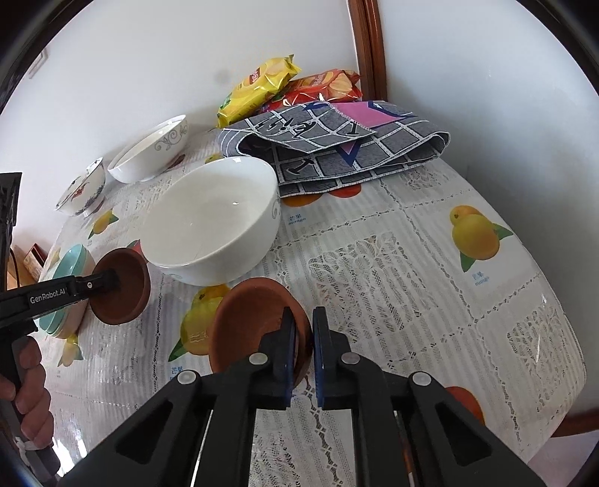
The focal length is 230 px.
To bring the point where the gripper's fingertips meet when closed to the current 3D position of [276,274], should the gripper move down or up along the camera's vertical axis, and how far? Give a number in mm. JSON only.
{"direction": "up", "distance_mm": 21}

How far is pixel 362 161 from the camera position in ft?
0.738

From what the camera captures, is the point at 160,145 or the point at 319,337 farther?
the point at 160,145

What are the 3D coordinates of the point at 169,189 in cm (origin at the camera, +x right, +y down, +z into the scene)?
(-12.9, -6.3, 18.8)

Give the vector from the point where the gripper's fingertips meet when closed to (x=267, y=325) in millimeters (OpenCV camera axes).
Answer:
(-23, 4, 1)

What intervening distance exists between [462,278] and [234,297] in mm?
164

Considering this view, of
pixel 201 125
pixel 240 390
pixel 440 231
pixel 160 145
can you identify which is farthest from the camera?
pixel 201 125

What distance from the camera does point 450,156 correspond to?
0.355m

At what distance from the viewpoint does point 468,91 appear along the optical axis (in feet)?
0.762

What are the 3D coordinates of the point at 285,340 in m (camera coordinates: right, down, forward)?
(-0.008, 0.035, 0.090)

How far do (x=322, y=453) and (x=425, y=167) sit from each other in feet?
0.954

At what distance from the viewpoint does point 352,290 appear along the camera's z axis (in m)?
0.163

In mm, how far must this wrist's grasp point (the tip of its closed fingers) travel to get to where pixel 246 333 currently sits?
37

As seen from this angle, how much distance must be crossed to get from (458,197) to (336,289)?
166mm

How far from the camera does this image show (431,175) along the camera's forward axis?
225 mm

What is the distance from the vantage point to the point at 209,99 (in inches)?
16.40

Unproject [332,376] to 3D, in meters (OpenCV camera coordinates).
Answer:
(0.010, 0.042, 0.073)

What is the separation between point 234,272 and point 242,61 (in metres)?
0.509

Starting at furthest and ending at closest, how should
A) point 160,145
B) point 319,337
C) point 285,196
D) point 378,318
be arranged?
point 160,145, point 285,196, point 378,318, point 319,337

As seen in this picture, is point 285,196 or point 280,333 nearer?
point 280,333

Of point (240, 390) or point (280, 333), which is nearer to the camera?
point (240, 390)

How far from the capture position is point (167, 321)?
0.563 feet

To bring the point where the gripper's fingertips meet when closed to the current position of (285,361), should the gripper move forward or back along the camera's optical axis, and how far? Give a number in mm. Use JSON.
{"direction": "back", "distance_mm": 51}

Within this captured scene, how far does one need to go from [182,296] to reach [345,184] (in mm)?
191

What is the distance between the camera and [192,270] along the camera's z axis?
0.435 ft

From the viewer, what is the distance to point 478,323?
0.126 meters

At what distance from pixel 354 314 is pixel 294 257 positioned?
69 millimetres
